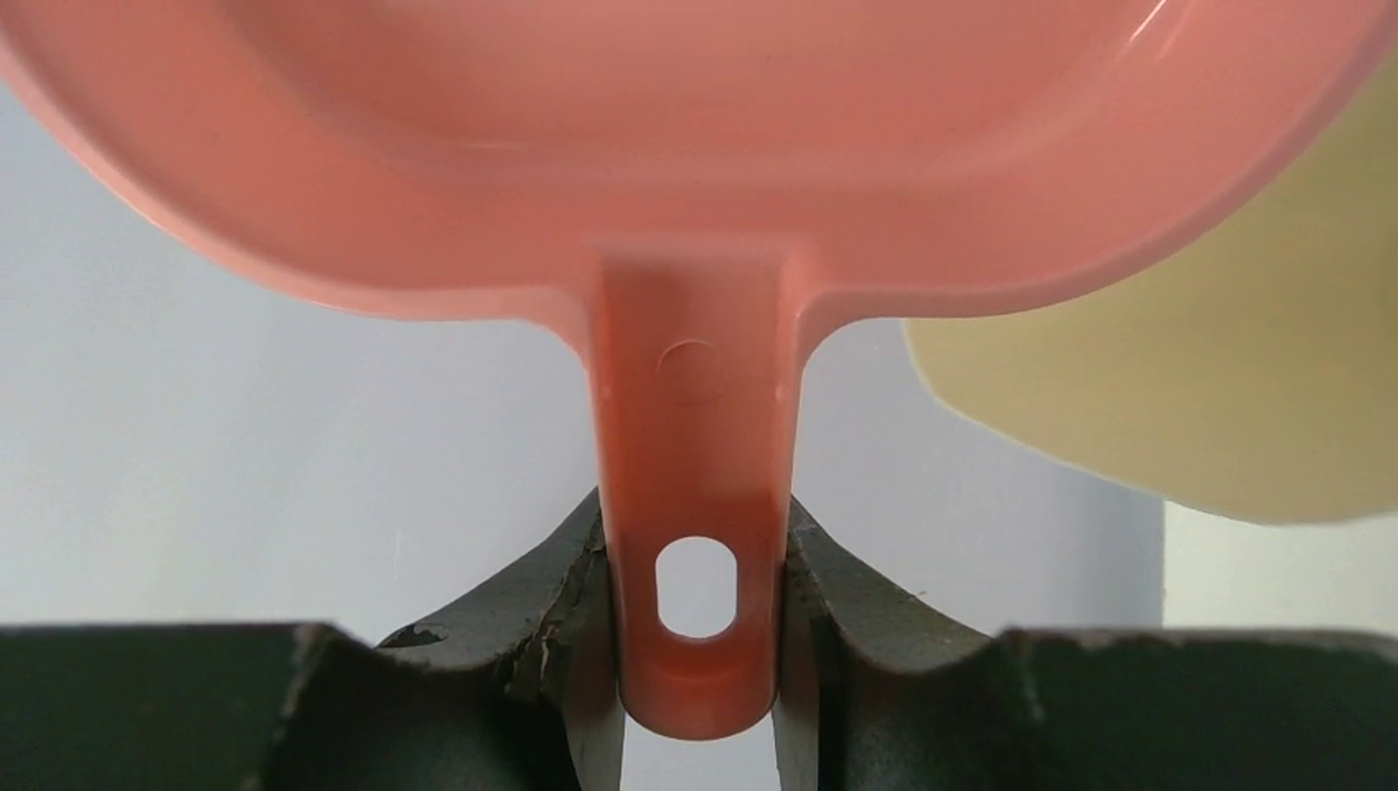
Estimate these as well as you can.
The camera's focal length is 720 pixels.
To fit around the handle, the fingers should spread 26 mm.
The camera depth at the handle is 96 mm.
The depth of the pink dustpan is 91 mm.
